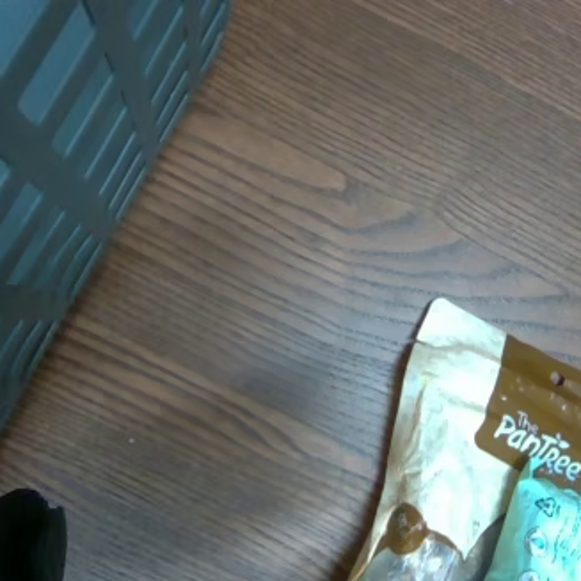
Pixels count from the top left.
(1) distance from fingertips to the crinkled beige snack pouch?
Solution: ~0.204 m
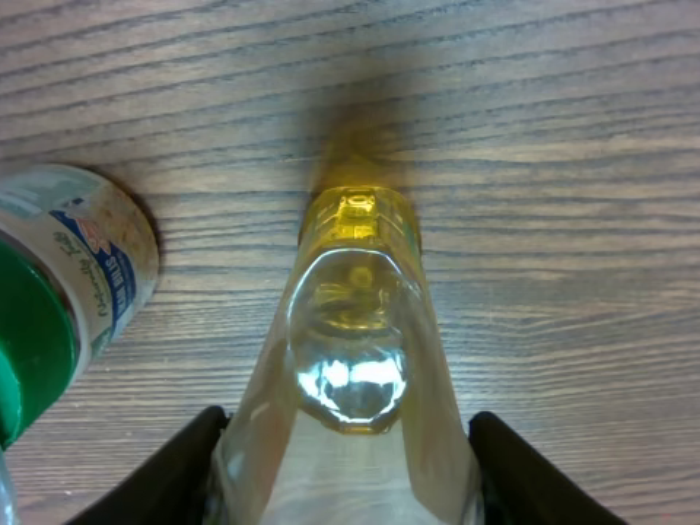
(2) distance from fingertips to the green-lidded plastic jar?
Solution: ~0.101 m
